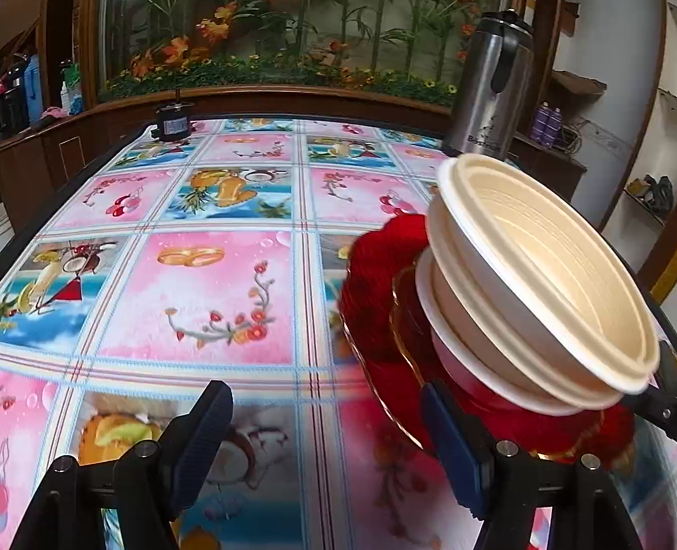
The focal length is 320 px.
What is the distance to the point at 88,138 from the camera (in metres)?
0.956

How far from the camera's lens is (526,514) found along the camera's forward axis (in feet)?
0.140

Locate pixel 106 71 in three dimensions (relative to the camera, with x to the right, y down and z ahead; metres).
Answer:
(-0.976, -0.916, 0.869)

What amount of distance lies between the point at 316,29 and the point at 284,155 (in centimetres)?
102.2

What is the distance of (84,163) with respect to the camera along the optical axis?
999 mm

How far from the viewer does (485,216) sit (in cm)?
9.8

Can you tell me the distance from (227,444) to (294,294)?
0.108 m

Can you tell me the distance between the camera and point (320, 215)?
29.2 cm

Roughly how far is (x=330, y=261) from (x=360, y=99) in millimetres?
1131

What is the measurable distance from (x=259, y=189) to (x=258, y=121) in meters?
0.296

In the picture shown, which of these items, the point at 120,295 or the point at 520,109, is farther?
the point at 520,109

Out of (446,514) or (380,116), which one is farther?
(380,116)

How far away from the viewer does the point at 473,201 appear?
105 millimetres

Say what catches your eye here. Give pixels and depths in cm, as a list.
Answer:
- small black box [172, 125]: 42.5 cm
- cream bowls [547, 283]: 8.1 cm
- red plates [383, 298]: 16.8 cm
- tall silver flask [490, 83]: 40.1 cm
- table [219, 293]: 20.1 cm

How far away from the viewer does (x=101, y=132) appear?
97.4cm

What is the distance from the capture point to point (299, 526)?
10.2cm

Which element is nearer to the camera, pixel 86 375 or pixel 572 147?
pixel 86 375

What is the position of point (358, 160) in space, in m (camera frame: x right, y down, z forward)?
(0.029, -0.161, 0.425)
